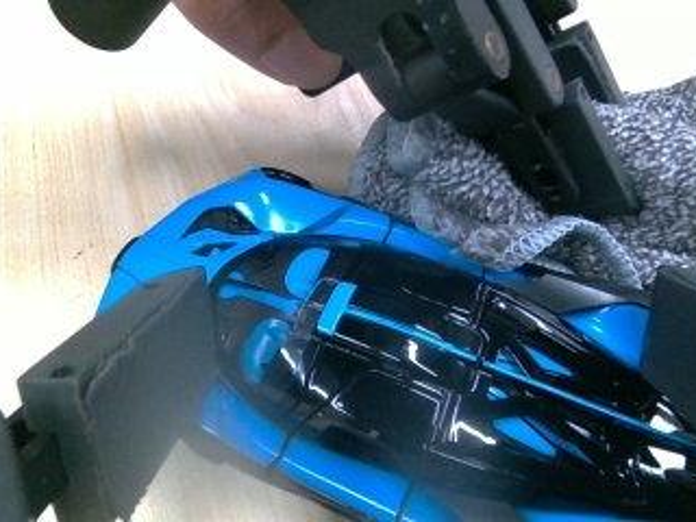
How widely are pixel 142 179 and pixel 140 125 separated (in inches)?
0.99

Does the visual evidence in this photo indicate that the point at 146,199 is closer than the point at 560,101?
No

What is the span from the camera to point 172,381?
74 mm

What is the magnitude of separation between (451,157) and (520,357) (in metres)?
0.044

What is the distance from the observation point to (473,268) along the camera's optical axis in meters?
0.103

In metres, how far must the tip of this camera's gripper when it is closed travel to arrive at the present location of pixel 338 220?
0.026

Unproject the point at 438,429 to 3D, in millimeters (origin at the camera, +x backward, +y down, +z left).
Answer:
(-82, 30, -16)

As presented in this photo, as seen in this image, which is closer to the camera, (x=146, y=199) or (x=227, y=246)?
(x=227, y=246)

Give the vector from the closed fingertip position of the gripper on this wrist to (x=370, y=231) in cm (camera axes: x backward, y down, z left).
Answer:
(-0.2, -1.3, 1.2)

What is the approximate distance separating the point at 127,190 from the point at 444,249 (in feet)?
0.349

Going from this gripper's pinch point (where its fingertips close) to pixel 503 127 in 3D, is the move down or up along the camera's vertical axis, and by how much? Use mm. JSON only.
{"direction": "up", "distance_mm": 33}

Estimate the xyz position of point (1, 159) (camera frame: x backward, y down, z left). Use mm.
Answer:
(-166, -34, 115)

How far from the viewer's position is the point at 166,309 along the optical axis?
73 millimetres

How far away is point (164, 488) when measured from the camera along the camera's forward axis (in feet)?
0.367

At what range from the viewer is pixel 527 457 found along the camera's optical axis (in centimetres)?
8.1

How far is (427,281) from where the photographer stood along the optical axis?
0.316 ft

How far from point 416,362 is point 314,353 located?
0.019 metres

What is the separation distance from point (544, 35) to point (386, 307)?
78 mm

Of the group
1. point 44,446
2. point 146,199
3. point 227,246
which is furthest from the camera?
point 146,199

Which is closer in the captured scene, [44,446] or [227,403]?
[44,446]

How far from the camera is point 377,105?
16.7 cm

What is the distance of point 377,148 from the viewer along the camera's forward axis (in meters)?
0.124

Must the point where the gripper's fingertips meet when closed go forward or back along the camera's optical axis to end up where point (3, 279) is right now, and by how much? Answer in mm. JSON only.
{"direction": "forward", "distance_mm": 32}

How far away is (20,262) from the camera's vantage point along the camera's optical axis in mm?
146

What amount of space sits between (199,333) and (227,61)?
137 mm

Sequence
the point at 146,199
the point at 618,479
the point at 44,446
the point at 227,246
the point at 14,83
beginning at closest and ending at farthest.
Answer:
the point at 44,446
the point at 618,479
the point at 227,246
the point at 146,199
the point at 14,83

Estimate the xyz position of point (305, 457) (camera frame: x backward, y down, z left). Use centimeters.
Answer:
(-8.9, 3.7, 0.8)
